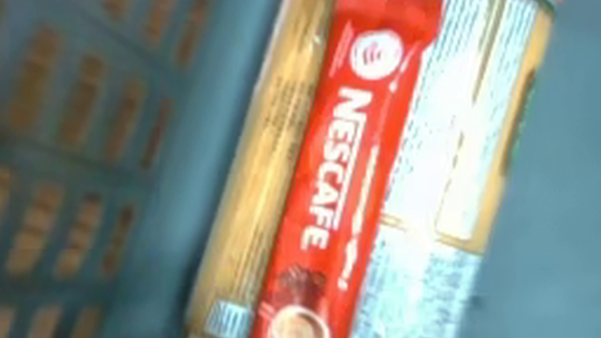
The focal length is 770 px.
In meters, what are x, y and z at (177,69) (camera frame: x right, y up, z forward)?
(-0.039, 0.031, 0.244)

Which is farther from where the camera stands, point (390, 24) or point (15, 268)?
point (390, 24)

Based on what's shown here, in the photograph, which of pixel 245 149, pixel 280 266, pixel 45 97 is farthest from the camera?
pixel 245 149

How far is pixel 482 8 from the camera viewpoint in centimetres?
22.6

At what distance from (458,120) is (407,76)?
0.020 metres

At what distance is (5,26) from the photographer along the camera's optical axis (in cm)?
16.6

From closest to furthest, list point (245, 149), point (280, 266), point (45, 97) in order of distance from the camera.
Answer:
point (45, 97) → point (280, 266) → point (245, 149)

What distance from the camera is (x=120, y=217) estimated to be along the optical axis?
24.1 centimetres

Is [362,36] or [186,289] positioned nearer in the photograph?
[362,36]

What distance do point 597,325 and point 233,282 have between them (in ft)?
0.390

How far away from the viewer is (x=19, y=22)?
16.9 cm

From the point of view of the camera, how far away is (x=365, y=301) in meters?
0.217

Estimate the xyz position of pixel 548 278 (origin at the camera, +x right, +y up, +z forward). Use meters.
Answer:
(0.081, -0.036, 0.248)

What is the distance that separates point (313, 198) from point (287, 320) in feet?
0.119

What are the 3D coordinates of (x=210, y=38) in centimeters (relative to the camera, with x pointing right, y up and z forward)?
(-3.0, 4.3, 25.8)

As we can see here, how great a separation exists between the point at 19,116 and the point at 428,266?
0.387 feet

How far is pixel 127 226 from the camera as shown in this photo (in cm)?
24.7

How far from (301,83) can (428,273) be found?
2.69 inches

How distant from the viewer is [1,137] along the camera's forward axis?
175 millimetres

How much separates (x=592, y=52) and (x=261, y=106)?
11.0cm

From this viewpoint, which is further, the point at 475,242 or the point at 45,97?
the point at 475,242

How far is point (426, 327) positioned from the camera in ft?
0.725

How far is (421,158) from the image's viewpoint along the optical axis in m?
0.220
